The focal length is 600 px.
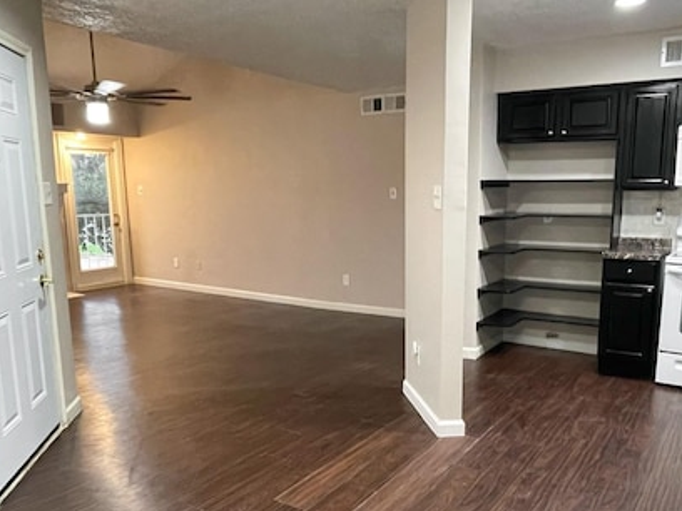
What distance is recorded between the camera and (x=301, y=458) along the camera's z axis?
3.18 metres

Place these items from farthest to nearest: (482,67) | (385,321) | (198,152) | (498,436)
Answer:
1. (198,152)
2. (385,321)
3. (482,67)
4. (498,436)

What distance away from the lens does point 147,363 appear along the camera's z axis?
201 inches

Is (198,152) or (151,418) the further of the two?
(198,152)

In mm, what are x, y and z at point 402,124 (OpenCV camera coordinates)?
(659, -1379, 6512)

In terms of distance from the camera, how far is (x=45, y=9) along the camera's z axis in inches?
159

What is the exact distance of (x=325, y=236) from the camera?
728 centimetres

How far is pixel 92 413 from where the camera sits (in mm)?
3950

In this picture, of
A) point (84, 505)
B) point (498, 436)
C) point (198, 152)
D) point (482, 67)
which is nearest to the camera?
point (84, 505)

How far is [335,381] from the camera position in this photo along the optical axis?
4495mm

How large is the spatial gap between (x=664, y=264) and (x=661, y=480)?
1.94m

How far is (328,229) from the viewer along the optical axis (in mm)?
7241

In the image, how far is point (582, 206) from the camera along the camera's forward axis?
5064 millimetres

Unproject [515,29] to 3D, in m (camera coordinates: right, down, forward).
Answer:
(1.26, -1.62, 4.42)

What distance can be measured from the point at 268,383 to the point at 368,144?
10.8 ft

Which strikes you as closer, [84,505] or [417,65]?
[84,505]

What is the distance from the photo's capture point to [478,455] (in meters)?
3.14

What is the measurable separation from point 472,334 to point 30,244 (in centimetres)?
328

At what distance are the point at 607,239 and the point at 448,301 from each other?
91.3 inches

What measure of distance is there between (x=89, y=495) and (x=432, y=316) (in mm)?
2011

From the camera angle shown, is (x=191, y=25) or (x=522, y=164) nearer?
(x=191, y=25)

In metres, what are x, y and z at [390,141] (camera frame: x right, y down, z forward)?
(0.55, -1.23, 6.64)

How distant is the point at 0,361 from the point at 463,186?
8.07ft
